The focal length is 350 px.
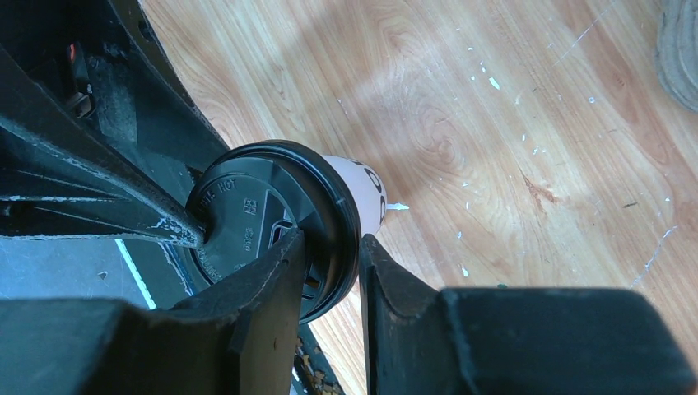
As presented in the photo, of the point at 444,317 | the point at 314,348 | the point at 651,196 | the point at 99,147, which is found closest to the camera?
the point at 444,317

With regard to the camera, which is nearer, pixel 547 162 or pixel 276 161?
pixel 276 161

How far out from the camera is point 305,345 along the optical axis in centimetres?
32.5

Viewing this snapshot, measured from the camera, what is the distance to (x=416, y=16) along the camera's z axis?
0.756 ft

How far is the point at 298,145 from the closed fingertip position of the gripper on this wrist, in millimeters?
44

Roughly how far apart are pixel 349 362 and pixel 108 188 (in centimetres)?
22.7

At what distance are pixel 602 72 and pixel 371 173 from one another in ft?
0.482

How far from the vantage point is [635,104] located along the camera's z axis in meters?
0.195

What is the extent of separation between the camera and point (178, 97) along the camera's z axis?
0.167 metres

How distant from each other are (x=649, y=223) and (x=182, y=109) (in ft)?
0.861

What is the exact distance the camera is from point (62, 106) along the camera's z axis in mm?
120

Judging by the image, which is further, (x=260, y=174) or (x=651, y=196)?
(x=651, y=196)

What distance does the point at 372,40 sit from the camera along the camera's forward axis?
243 mm

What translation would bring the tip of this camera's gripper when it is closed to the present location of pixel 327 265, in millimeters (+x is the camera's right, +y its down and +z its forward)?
(-1, 10, -7)

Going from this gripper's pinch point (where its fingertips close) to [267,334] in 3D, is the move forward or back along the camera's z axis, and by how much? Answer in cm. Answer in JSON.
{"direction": "back", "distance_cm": 6.5}

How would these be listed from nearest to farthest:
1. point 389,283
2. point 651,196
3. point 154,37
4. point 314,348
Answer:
point 389,283, point 154,37, point 651,196, point 314,348

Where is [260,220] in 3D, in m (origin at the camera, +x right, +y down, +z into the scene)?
(-0.037, 0.011, 0.154)

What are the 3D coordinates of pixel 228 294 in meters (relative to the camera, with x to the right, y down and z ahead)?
(-0.027, 0.023, 0.082)

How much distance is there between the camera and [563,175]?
214 mm

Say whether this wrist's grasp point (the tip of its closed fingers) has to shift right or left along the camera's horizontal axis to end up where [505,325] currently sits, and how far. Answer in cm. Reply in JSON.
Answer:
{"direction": "right", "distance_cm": 2.1}

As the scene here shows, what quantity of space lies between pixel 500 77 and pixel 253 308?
20.9 centimetres

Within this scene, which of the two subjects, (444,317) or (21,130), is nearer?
(444,317)

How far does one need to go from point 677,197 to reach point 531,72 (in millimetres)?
106

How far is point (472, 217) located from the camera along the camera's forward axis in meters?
0.237

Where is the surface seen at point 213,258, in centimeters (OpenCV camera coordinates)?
(-6.2, 3.0, 16.6)

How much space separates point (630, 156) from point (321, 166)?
18.0 cm

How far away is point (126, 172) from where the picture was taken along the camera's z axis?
0.442ft
